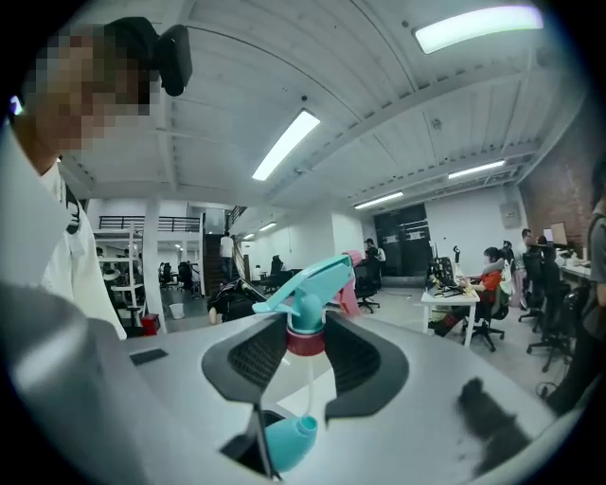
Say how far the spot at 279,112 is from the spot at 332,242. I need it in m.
2.835 m.
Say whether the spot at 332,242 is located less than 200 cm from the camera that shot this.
No.
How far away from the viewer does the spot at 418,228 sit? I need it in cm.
388.8 cm.
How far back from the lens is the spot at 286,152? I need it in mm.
1443 mm.
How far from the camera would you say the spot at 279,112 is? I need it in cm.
126.1 cm.
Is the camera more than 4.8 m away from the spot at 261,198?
No.
